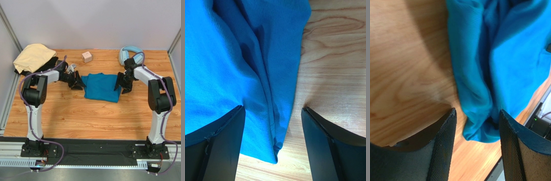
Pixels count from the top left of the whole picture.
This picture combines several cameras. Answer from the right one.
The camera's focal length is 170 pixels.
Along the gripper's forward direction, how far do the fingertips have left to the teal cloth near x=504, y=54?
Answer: Approx. 3.0 cm.
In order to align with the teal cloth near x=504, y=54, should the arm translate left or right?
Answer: Right, as far as I can tell.
